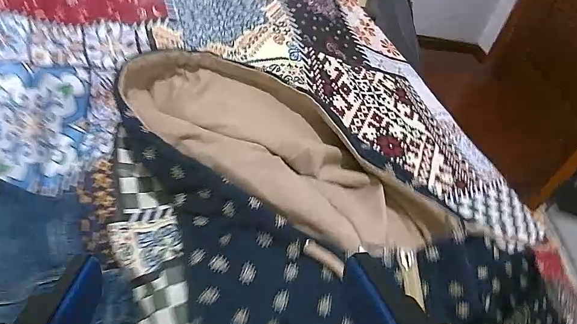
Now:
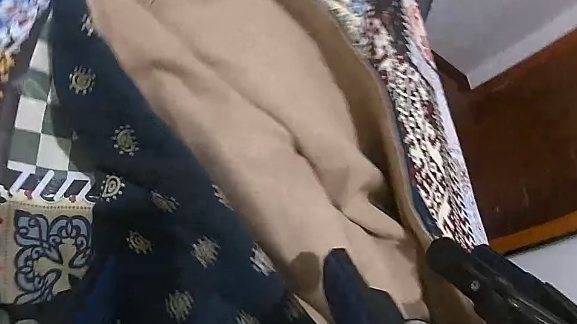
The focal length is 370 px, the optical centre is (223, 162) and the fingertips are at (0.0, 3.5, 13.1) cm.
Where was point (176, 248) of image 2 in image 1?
[214, 213]
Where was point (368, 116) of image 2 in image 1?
[319, 120]
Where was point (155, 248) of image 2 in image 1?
[210, 219]
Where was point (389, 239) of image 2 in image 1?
[364, 186]
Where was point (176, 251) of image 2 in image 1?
[219, 216]
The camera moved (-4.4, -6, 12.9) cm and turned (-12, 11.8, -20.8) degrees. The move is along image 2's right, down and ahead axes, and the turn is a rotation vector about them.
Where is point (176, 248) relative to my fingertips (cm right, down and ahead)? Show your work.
Same point in image 1: (214, 213)
Lens distortion: small
Without the rotation = (214, 213) rotated by (12, -11.8, 20.8) degrees = (134, 116)
Shift in y = 116 − 248 = -132 px
Pixels from centre = 116 − 162 = -46 px
Depth = (focal length × move down − pixels from centre × move ahead) ÷ shift = (370 × (-6) − (-46) × 12.9) ÷ (-132) = (-2220 − (-593.4)) ÷ (-132) = -1626.6 ÷ (-132) = 12.3 cm
Right of the camera = (x − centre x) × depth ÷ focal length = (176 − 223) × 12.3 ÷ 370 = -1.6 cm
Down from the camera = (y − centre y) × depth ÷ focal length = (248 − 162) × 12.3 ÷ 370 = 2.9 cm
Offset = (right, down, depth) − fingertips = (-1.6, 2.9, 12.3) − (0.0, 3.5, 13.1) = (-1.6, -0.6, -0.8) cm
Between the fingers? yes
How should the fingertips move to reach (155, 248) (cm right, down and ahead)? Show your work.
Same point in image 1: (210, 219)
Lens distortion: small
Without the rotation = (210, 219) rotated by (12, -11.8, 20.8) degrees = (128, 120)
Shift in y = 120 − 248 = -128 px
Pixels from centre = 120 − 162 = -42 px
Depth = (focal length × move down − pixels from centre × move ahead) ÷ shift = (370 × (-6) − (-42) × 12.9) ÷ (-128) = (-2220 − (-541.8)) ÷ (-128) = -1678.2 ÷ (-128) = 13.1 cm
Right of the camera ≈ -2.5 cm
Down from the camera ≈ 3.2 cm
Offset = (right, down, depth) − fingertips = (-2.5, 3.2, 13.1) − (0.0, 3.5, 13.1) = (-2.5, -0.3, 0.0) cm
Between the fingers? maybe
